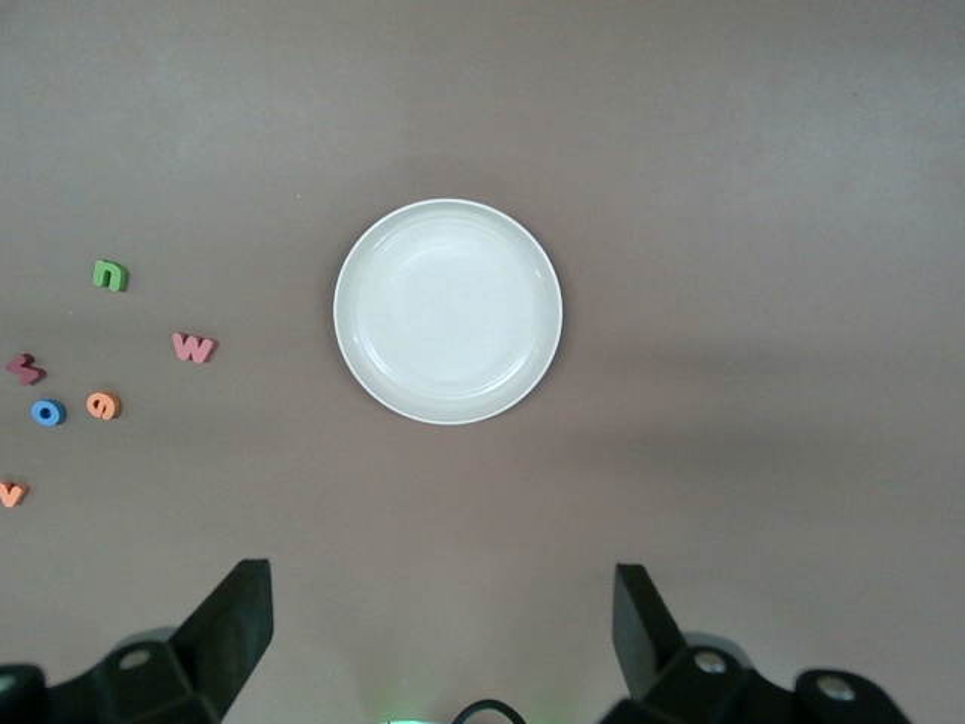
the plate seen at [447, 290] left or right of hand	Left
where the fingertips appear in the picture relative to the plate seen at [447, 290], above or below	Below
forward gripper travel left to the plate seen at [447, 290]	369 millimetres
